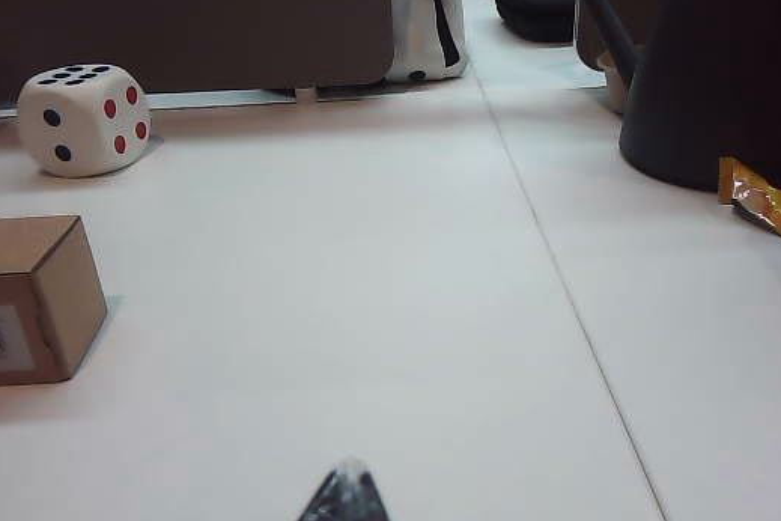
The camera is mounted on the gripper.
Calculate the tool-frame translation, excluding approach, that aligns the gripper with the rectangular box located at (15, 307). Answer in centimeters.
Go 19.3 centimeters left and 13.9 centimeters down.
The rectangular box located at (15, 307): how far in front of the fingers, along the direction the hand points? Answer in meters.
About 0.199 meters along the axis.
